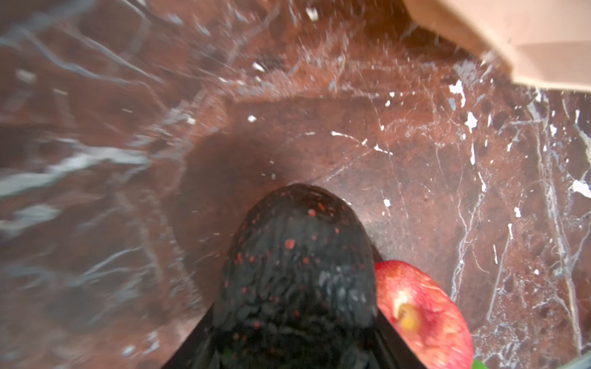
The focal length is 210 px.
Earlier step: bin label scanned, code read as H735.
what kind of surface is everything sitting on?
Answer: Reddish-brown marble-look surface with pale veins
Checking: how far is the red apple @ x=422, y=313 from my camera right now? Report lengths in centimetres. Just the number.
Answer: 9.5
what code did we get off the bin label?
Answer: The bin label code was H735.
distance from the red apple @ x=422, y=313 to the counter @ x=416, y=160? Report lengths in centimetres. Just the number.
Answer: 8.5
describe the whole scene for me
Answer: A dark, rounded object with small red spots fills the bottom middle, with a shiny red fruit-like item just to its right. They're over a reddish-brown, marble-patterned surface with white veins. A plain beige or pinkish item pokes in at the top right corner, and there's a bit of green near the bottom right.
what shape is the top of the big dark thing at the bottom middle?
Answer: Rounded, like a dome
